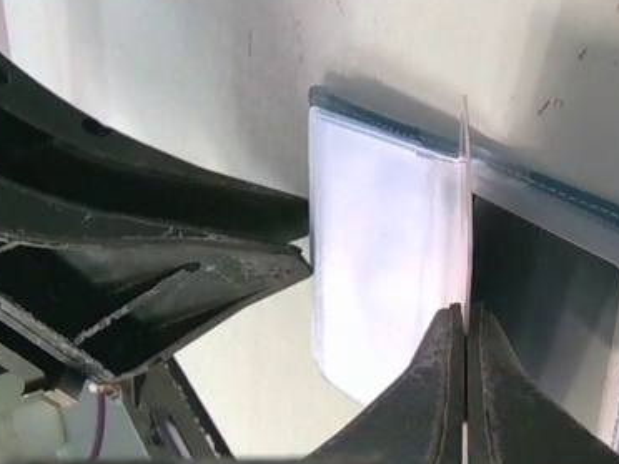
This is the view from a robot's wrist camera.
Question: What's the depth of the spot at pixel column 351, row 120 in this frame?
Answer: 8 inches

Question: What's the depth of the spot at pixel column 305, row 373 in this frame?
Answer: 12 inches

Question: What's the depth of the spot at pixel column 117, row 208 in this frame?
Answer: 10 inches

